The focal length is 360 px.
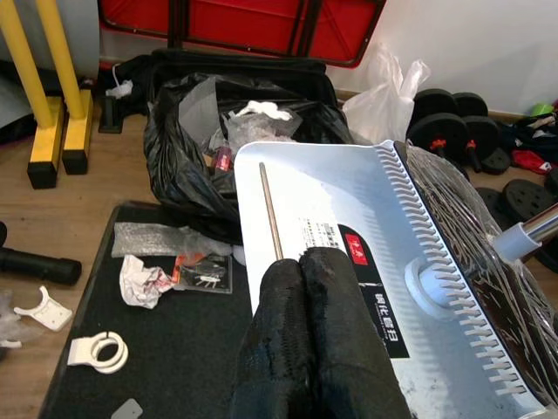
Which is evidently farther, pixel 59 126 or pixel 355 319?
pixel 59 126

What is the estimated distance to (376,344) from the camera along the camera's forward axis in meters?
0.064

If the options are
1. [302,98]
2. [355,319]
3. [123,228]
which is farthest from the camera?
[302,98]

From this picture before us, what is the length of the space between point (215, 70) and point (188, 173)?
0.347 m

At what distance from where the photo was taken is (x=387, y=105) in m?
1.196

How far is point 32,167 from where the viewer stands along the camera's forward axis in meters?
0.869

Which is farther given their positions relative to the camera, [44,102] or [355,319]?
[44,102]

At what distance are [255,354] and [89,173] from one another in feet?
3.427

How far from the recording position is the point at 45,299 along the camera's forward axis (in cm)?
71.7

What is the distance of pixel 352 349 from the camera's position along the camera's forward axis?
6.1 cm

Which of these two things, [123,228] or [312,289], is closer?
[312,289]

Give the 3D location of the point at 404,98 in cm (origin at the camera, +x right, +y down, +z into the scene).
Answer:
(39.7, -36.2, 115.4)

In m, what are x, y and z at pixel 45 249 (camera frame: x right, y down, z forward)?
(-0.538, 0.090, 0.800)

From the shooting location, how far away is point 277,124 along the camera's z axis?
34.68 inches

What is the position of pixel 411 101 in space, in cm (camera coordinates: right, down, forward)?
(41.6, -35.0, 115.2)

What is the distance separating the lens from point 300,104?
35.68 inches

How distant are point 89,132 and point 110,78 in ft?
0.749

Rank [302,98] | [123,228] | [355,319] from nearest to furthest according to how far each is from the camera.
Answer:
[355,319]
[123,228]
[302,98]

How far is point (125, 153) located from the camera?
1035mm

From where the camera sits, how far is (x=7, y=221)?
827 millimetres

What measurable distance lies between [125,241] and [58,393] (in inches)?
12.65

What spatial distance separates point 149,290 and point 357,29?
3.314ft

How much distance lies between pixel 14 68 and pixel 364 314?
3.852ft
